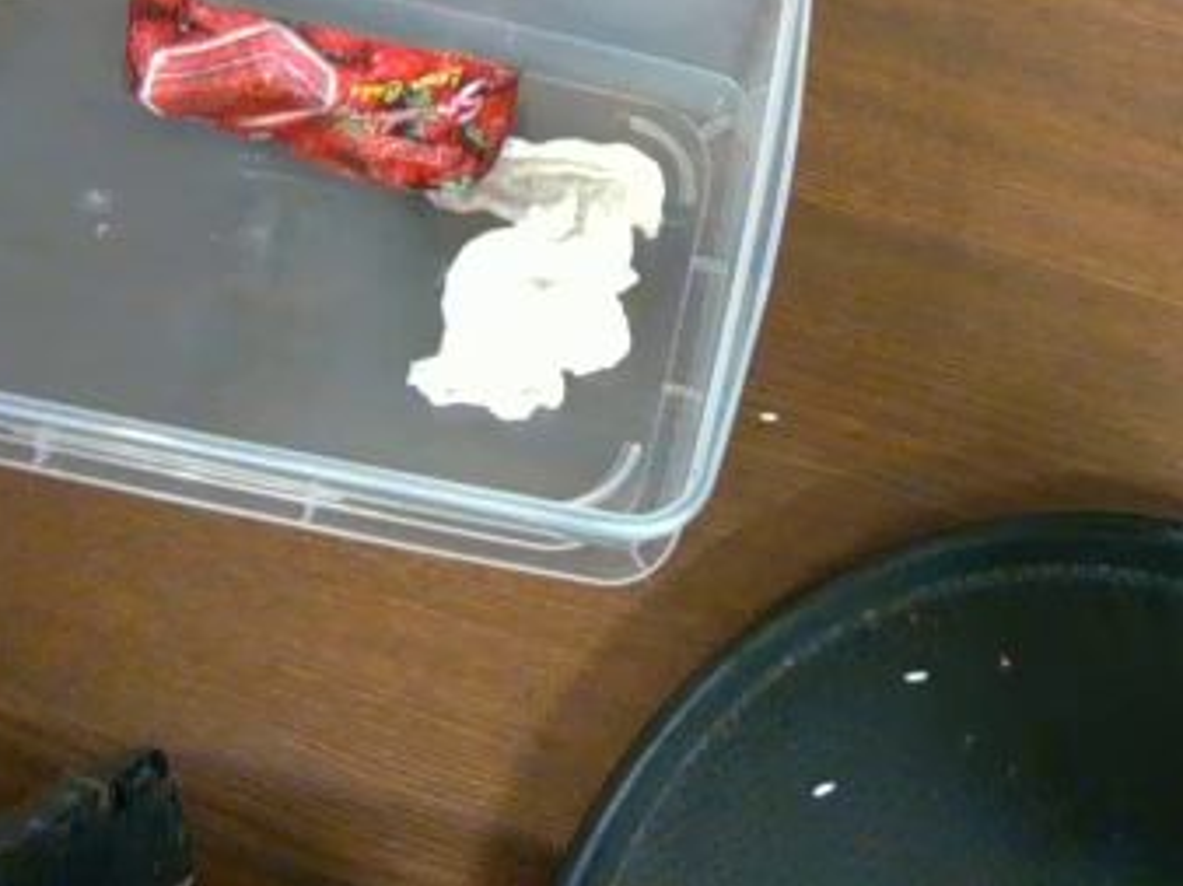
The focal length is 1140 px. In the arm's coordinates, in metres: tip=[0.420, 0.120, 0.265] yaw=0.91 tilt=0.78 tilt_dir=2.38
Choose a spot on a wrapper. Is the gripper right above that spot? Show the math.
Wrapper: pixel (306, 82)
Spot straight below the gripper: (650, 781)
Gap right in the picture ≈ -0.125 m
Gap up in the picture ≈ 0.222 m
Picture right, in the arm's axes = (cos(yaw), sin(yaw)) = (cos(0.91), sin(0.91)) = (0.614, 0.790)
Picture up, in the arm's axes = (-sin(yaw), cos(yaw)) = (-0.790, 0.614)
Move = gap right × picture right + gap up × picture up = -0.125 × (0.614, 0.790) + 0.222 × (-0.790, 0.614) = (-0.252, 0.038) m
Target = tip + move = (0.420, 0.120) + (-0.252, 0.038) = (0.168, 0.158) m
Length of the move = √((-0.252)² + 0.038²) = 0.255 m
Lined up (within 0.02 m)? 0.255 ≥ 0.02, so no
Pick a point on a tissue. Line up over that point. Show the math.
Tissue: pixel (540, 295)
Spot straight below the gripper: (650, 781)
Gap right in the picture ≈ -0.041 m
Gap up in the picture ≈ 0.148 m
Picture right, in the arm's axes = (cos(yaw), sin(yaw)) = (cos(0.91), sin(0.91)) = (0.614, 0.790)
Picture up, in the arm's axes = (-sin(yaw), cos(yaw)) = (-0.790, 0.614)
Move = gap right × picture right + gap up × picture up = -0.041 × (0.614, 0.790) + 0.148 × (-0.790, 0.614) = (-0.142, 0.058) m
Target = tip + move = (0.420, 0.120) + (-0.142, 0.058) = (0.278, 0.178) m
Length of the move = √((-0.142)² + 0.058²) = 0.153 m
Already lined up (within 0.02 m)? 0.153 ≥ 0.02, so no
